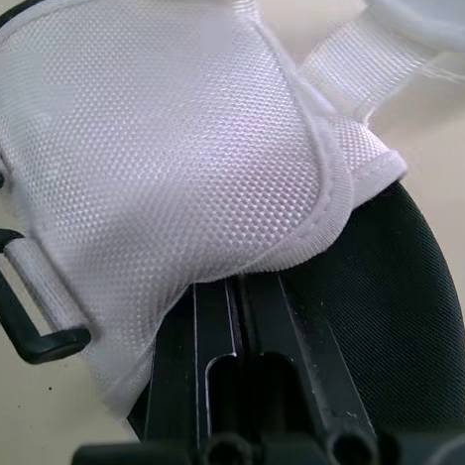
teleop here, will the white strap at pixel (360,65) fit between the pads at 0.01 m open?
Answer:
no
